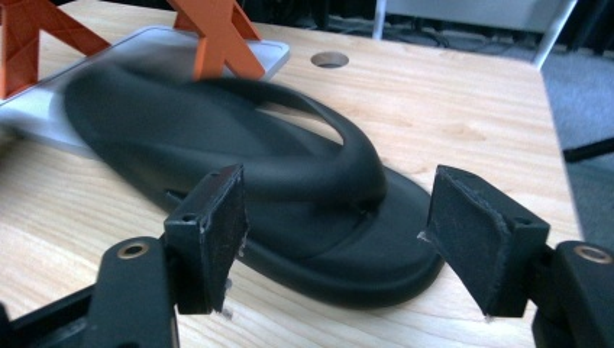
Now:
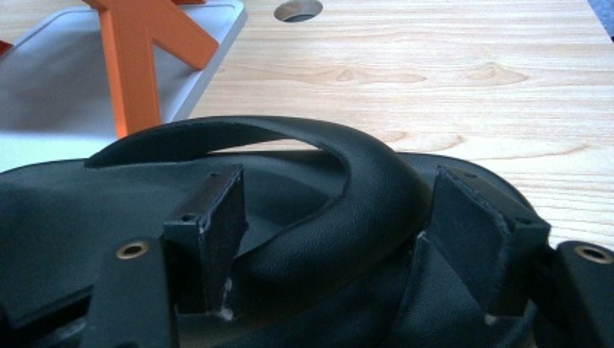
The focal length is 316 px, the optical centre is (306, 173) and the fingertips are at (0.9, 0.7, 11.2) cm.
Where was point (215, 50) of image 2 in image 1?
[261, 76]
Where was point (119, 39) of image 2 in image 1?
[205, 56]
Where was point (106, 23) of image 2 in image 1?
[201, 45]
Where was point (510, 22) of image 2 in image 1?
[485, 99]
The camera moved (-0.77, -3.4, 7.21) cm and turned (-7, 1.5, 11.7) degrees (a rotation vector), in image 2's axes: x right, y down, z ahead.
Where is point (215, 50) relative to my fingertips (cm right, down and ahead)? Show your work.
Same point in image 1: (261, 76)
Lens distortion: small
With the camera's turn undone = (261, 76) rotated by (7, -1.5, -11.7) degrees = (227, 44)
Parallax in x = 227 - 215 = 12 px
Pixels from centre = 227 - 306 = -79 px
Depth = (focal length * move right - pixels from centre * move ahead) / parallax = (316 * (-0.77) - (-79) * 7.21) / 12 = (-243.32 - (-569.59)) / 12 = 326.27 / 12 = 27.2 cm
Right of the camera = (x - centre x) * depth / focal length = (215 - 306) * 27.2 / 316 = -7.8 cm
Down from the camera = (y - centre y) * depth / focal length = (50 - 173) * 27.2 / 316 = -10.6 cm
Offset = (right, down, depth) - fingertips = (-7.8, -10.6, 27.2) - (0.9, 0.7, 11.2) = (-8.7, -11.3, 16.0) cm
Between the fingers? no
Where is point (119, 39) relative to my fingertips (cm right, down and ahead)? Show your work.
Same point in image 1: (205, 56)
Lens distortion: small
With the camera's turn undone = (205, 56) rotated by (7, -1.5, -11.7) degrees = (163, 34)
Parallax in x = 163 - 119 = 44 px
Pixels from centre = 163 - 306 = -143 px
Depth = (focal length * move right - pixels from centre * move ahead) / parallax = (316 * (-0.77) - (-143) * 7.21) / 44 = (-243.32 - (-1031.03)) / 44 = 787.71 / 44 = 17.9 cm
Right of the camera ~ -10.7 cm
Down from the camera ~ -7.7 cm
Offset = (right, down, depth) - fingertips = (-10.7, -7.7, 17.9) - (0.9, 0.7, 11.2) = (-11.6, -8.4, 6.7) cm
Between the fingers? no
